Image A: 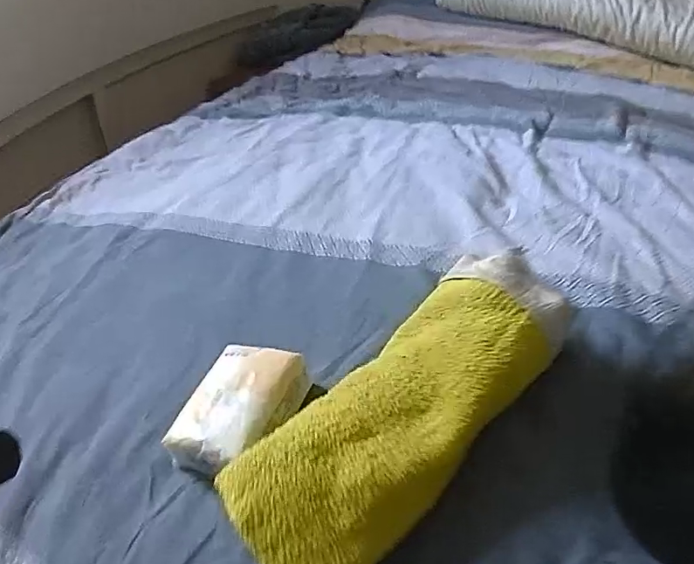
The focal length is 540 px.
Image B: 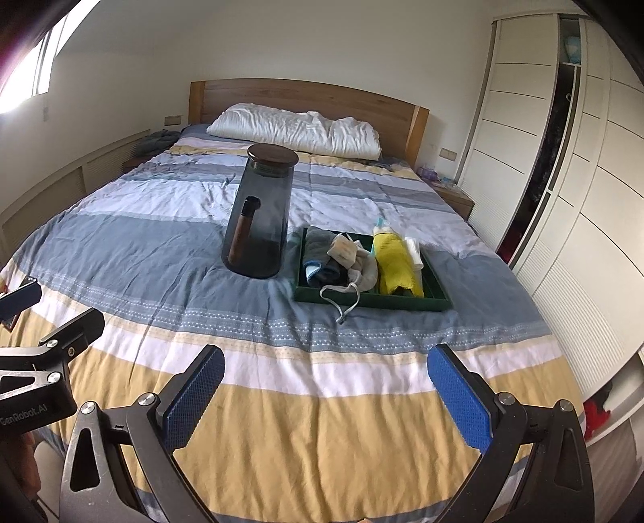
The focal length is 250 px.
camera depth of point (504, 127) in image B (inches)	50
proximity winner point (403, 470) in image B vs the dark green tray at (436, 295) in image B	point (403, 470) in image B
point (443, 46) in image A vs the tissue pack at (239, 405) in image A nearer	tissue pack at (239, 405) in image A
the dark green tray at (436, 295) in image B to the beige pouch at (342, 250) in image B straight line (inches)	9
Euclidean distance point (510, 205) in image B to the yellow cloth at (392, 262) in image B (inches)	57
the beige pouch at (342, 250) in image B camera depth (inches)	19
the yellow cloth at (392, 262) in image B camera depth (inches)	20
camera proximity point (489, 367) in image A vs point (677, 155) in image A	point (489, 367) in image A
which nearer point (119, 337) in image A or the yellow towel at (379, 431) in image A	yellow towel at (379, 431) in image A
